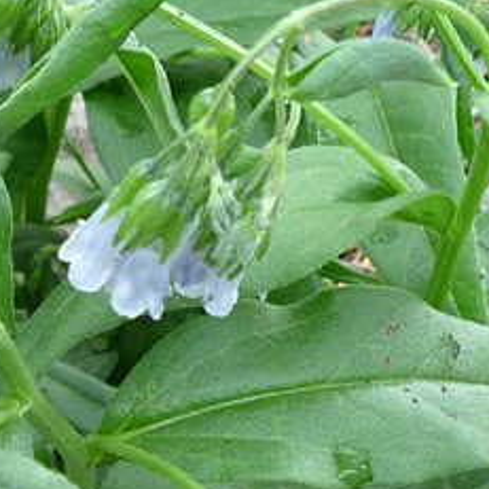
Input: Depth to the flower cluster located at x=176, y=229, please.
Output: 0.33m
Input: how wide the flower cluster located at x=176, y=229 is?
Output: 0.04m
